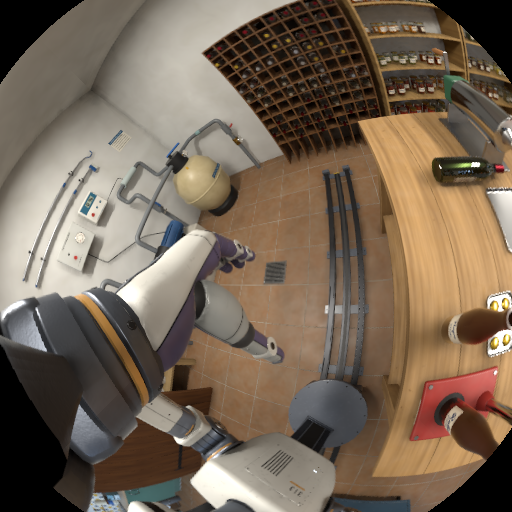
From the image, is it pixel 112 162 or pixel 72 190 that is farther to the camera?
pixel 112 162

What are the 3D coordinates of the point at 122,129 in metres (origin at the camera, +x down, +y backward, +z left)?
(-1.641, -1.567, 1.732)

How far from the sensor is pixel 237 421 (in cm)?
114.3

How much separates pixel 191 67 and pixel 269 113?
1.003 m

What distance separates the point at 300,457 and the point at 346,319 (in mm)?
941

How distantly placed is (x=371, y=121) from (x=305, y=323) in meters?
1.278

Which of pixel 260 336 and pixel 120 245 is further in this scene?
pixel 120 245

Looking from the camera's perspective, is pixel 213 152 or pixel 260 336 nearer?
pixel 260 336

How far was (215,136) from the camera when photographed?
78.80 inches

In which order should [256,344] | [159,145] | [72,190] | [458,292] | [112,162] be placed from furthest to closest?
1. [159,145]
2. [112,162]
3. [72,190]
4. [458,292]
5. [256,344]

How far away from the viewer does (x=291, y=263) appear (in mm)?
1506

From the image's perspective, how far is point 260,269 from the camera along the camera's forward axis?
1.660 meters

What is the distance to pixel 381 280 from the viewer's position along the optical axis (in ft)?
3.440

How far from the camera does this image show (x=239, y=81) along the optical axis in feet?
3.903

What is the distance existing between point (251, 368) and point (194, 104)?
2.740 metres

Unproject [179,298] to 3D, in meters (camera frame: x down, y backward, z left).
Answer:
(0.019, -0.078, 0.035)

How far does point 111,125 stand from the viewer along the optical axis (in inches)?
56.02

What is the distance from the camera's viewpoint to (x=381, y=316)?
96.2 centimetres

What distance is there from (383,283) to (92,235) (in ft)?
8.160

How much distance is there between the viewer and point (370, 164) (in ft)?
4.577

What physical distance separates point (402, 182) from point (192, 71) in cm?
212.9

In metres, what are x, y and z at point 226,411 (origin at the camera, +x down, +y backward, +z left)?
(1.387, -1.236, 0.263)

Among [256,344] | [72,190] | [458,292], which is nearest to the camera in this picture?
[256,344]
